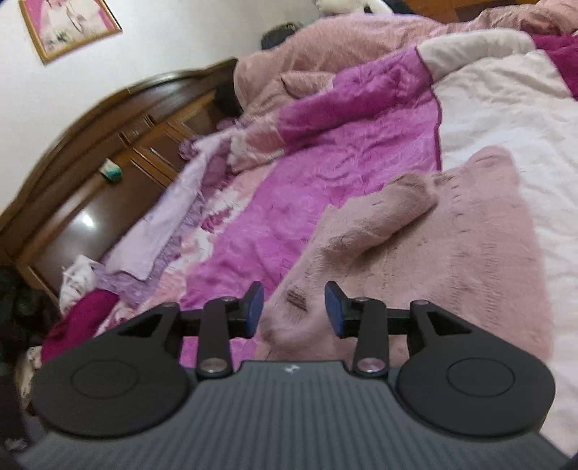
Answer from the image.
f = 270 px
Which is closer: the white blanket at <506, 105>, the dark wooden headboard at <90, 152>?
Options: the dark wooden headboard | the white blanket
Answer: the white blanket
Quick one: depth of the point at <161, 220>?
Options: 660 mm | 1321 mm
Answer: 660 mm
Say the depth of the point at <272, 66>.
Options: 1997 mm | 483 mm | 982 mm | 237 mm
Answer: 982 mm
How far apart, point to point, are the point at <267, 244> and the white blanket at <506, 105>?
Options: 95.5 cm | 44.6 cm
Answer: 44.6 cm
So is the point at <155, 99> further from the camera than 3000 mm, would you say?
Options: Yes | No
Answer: No
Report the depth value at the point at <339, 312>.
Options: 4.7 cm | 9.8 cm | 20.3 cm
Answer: 9.8 cm
